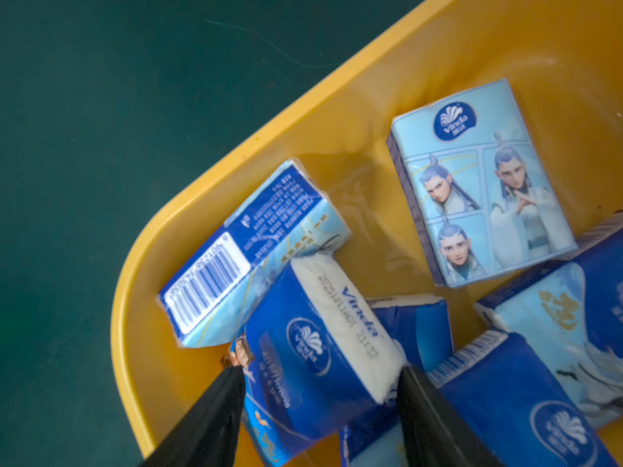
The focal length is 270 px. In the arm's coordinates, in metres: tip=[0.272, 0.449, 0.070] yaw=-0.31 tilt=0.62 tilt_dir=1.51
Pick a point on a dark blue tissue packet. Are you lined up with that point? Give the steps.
Dark blue tissue packet: at (309, 363)
Where the gripper would land if it went straight down: (311, 388)
Offset right in the image ≈ 0.000 m
Offset up in the image ≈ 0.009 m
Image right, in the arm's axes = (cos(yaw), sin(yaw)) = (cos(-0.31), sin(-0.31)) = (0.952, -0.305)
Image up, in the arm's axes = (-sin(yaw), cos(yaw)) = (0.305, 0.952)
Move = offset right * image right + offset up * image up = 0.000 * (0.952, -0.305) + 0.009 * (0.305, 0.952) = (0.003, 0.009) m
New position = tip + move = (0.272, 0.449) + (0.003, 0.009) = (0.275, 0.458) m
Length of the move = sqrt(0.003^2 + 0.009^2) = 0.009 m
Lined up (within 0.02 m)? 0.009 < 0.02, so yes
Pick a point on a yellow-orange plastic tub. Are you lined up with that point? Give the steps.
Yellow-orange plastic tub: at (136, 351)
Where the gripper would land if it went straight down: (311, 388)
Offset right in the image ≈ -0.063 m
Offset up in the image ≈ 0.011 m
Image right, in the arm's axes = (cos(yaw), sin(yaw)) = (cos(-0.31), sin(-0.31)) = (0.952, -0.305)
Image up, in the arm's axes = (-sin(yaw), cos(yaw)) = (0.305, 0.952)
Move = offset right * image right + offset up * image up = -0.063 * (0.952, -0.305) + 0.011 * (0.305, 0.952) = (-0.057, 0.030) m
New position = tip + move = (0.272, 0.449) + (-0.057, 0.030) = (0.215, 0.479) m
Length of the move = sqrt((-0.057)^2 + 0.030^2) = 0.064 m
Lined up (within 0.02 m)? 0.064 >= 0.02, so no
